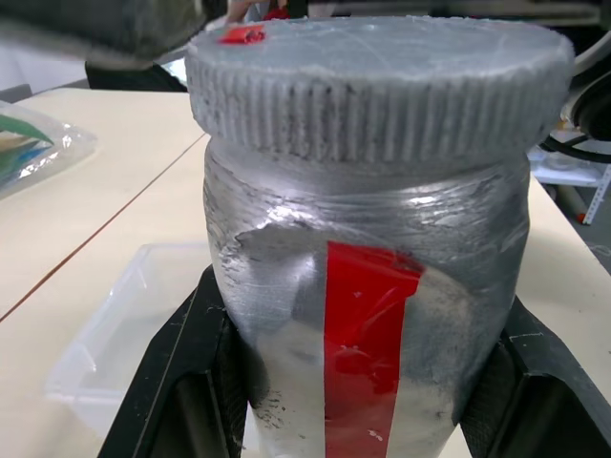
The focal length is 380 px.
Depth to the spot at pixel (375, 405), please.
6.1 centimetres

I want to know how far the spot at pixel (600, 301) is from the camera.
21.1 centimetres

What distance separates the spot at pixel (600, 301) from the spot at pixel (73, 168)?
44.0 centimetres

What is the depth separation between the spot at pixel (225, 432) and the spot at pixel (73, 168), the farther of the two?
30.6 centimetres

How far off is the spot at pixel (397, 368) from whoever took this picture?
5.7 centimetres

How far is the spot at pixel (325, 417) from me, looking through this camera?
6.5 centimetres

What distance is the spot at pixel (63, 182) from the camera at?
34.5 centimetres

